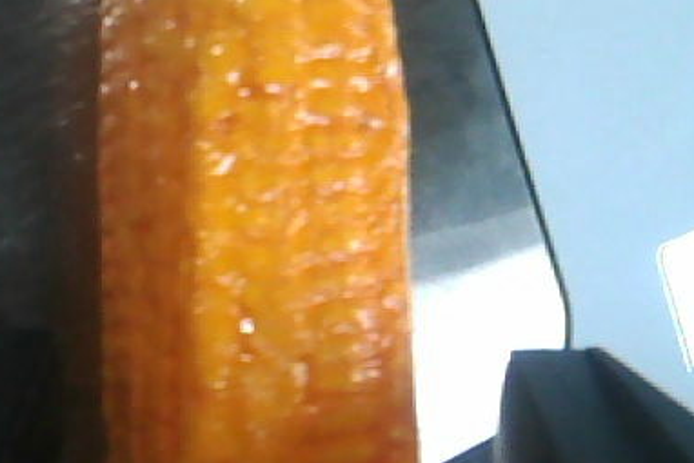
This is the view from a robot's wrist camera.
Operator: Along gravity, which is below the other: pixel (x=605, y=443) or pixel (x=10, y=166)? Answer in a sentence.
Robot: Pixel (x=10, y=166) is lower.
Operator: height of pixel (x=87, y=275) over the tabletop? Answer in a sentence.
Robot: It's 3.8 centimetres up.
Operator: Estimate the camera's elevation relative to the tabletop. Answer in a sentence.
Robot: The camera is at 17.7 centimetres.
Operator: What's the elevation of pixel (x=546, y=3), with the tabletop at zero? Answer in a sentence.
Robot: Its height is 0.0 centimetres.
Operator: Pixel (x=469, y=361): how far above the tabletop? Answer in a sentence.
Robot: It's 3.7 centimetres up.
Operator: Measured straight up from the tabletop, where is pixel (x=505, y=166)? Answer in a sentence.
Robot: Its height is 3.8 centimetres.
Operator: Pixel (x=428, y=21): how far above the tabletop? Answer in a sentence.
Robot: It's 3.8 centimetres up.
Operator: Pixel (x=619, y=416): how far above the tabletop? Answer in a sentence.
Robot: It's 10.2 centimetres up.
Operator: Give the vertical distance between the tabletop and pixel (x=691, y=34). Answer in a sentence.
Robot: It's 0.0 centimetres up.
